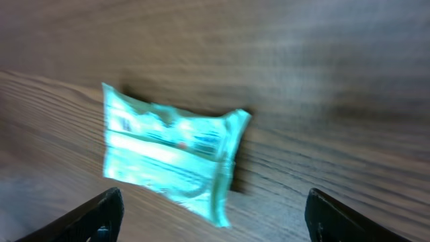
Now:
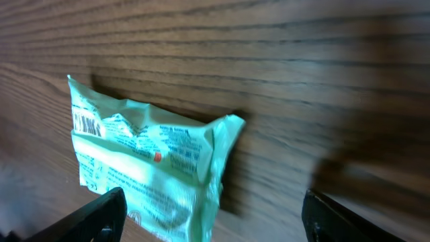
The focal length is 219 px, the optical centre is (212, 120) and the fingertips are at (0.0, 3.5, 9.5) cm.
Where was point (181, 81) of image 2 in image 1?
[199, 87]
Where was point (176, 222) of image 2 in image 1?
[199, 190]
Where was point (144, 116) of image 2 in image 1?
[171, 115]
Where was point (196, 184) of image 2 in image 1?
[215, 161]
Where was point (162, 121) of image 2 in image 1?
[187, 116]
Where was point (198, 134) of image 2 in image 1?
[217, 123]
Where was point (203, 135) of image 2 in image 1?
[221, 123]
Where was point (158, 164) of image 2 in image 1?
[184, 149]
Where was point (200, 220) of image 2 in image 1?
[215, 189]
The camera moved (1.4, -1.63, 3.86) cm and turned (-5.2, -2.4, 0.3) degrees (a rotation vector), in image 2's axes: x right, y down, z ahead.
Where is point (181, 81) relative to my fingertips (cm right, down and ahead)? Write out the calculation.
In image 1: (199, 87)
Lens distortion: small
Corrected for the turn = (199, 87) rotated by (5.2, 2.4, -0.3) degrees = (208, 66)
Parallax in x = 208 - 181 = 27 px
Pixels from centre = 208 - 212 = -4 px
Depth = (focal length * move right - pixels from centre * move ahead) / parallax = (219 * 1.4 - (-4) * 3.86) / 27 = (306.6 - (-15.44)) / 27 = 322.04 / 27 = 11.9 cm
Right of the camera = (x - centre x) * depth / focal length = (181 - 212) * 11.9 / 219 = -1.7 cm
Down from the camera = (y - centre y) * depth / focal length = (81 - 120) * 11.9 / 219 = -2.1 cm
Offset = (right, down, depth) - fingertips = (-1.7, -2.1, 11.9) - (0.0, 3.5, 9.5) = (-1.7, -5.6, 2.4) cm
Would the fingertips close on that exact spot? no
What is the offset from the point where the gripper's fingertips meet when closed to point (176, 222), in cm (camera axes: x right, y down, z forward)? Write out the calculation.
In image 1: (199, 190)
Lens distortion: small
Corrected for the turn = (199, 190) rotated by (5.2, 2.4, -0.3) degrees = (209, 169)
Parallax in y = 169 - 222 = -53 px
Pixels from centre = 169 - 120 = 49 px
Depth = (focal length * move down - pixels from centre * move ahead) / parallax = (219 * (-1.63) - 49 * 3.86) / (-53) = (-356.97 - 189.14) / (-53) = -546.11 / (-53) = 10.3 cm
Right of the camera = (x - centre x) * depth / focal length = (176 - 212) * 10.3 / 219 = -1.7 cm
Down from the camera = (y - centre y) * depth / focal length = (222 - 120) * 10.3 / 219 = 4.8 cm
Offset = (right, down, depth) - fingertips = (-1.7, 4.8, 10.3) - (0.0, 3.5, 9.5) = (-1.7, 1.3, 0.8) cm
Would the fingertips close on that exact spot? maybe
